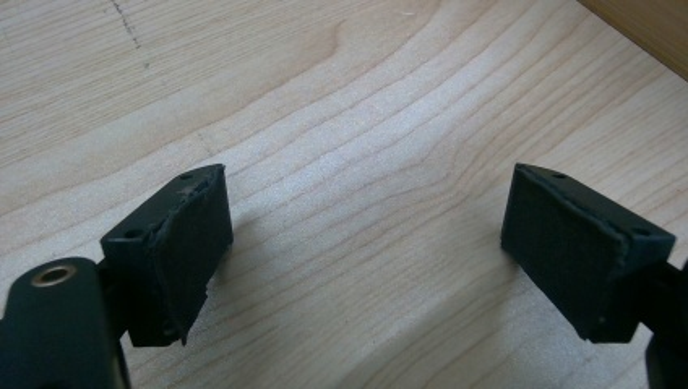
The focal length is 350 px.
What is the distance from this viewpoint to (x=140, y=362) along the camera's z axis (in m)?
0.09

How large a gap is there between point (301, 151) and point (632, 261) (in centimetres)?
8.6

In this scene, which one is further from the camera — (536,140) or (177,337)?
(536,140)

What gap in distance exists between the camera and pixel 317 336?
90 millimetres

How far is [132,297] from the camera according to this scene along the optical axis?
0.06 meters

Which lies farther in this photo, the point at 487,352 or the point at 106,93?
the point at 106,93

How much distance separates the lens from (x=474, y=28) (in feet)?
0.45

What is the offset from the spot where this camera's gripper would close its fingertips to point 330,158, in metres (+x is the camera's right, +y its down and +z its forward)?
(-0.014, -0.014, 0.000)

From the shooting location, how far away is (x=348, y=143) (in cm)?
11.4

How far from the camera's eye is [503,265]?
0.323ft

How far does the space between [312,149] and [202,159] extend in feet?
0.12

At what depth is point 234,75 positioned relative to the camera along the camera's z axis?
125mm

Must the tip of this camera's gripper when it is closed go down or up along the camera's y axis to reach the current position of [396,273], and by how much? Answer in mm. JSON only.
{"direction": "down", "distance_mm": 20}

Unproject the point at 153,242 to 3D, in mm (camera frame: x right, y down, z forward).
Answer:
(-33, 8, 61)

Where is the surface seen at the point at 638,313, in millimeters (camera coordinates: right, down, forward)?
(51, 21, 61)

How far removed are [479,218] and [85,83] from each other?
14.0cm

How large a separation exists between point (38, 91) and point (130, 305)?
10.5cm

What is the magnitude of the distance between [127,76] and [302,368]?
0.12 meters

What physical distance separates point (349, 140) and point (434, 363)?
0.07m

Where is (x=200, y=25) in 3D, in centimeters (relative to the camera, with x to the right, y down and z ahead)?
(-5.6, -6.6, 13.5)

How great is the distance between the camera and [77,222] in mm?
102

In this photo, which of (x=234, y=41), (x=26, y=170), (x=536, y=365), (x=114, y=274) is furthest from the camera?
(x=234, y=41)

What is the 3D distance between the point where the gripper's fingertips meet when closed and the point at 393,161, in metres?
0.01

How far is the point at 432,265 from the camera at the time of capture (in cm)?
9.8

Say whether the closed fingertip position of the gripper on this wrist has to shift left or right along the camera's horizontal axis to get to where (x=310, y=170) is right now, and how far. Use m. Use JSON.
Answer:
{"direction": "left", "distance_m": 0.020}

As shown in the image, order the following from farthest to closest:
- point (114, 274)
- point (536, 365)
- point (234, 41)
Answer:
point (234, 41) → point (536, 365) → point (114, 274)

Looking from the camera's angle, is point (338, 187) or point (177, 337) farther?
point (338, 187)
